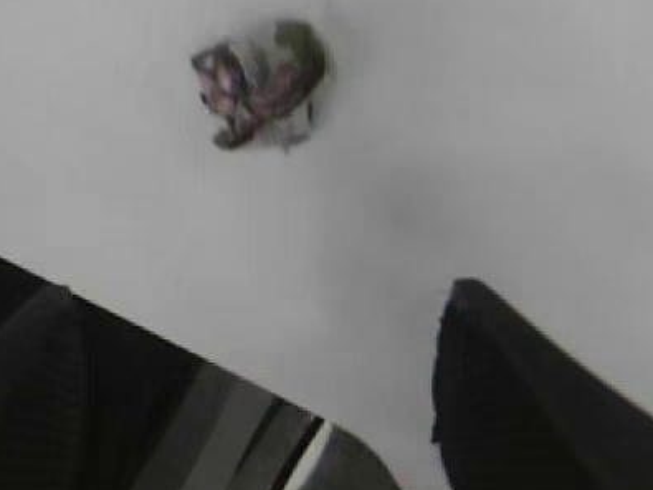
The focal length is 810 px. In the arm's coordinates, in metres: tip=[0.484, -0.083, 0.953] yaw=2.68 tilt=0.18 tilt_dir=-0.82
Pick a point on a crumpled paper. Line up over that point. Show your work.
Crumpled paper: pixel (262, 86)
Spot straight below the gripper: (321, 46)
Gap right in the image ≈ -0.017 m
Gap up in the image ≈ -0.010 m
Image right, in the arm's axes = (cos(yaw), sin(yaw)) = (cos(2.68), sin(2.68)) = (-0.895, 0.445)
Image up, in the arm's axes = (-sin(yaw), cos(yaw)) = (-0.445, -0.895)
Move = gap right · image right + gap up · image up = -0.017 · (-0.895, 0.445) + (-0.010) · (-0.445, -0.895) = (0.020, 0.001) m
New position = tip + move = (0.484, -0.083) + (0.020, 0.001) = (0.504, -0.082) m
Length of the move = √(0.020² + 0.001²) = 0.02002 m
Lined up to begin with (within 0.02 m)? 0.02002 ≥ 0.02, so no
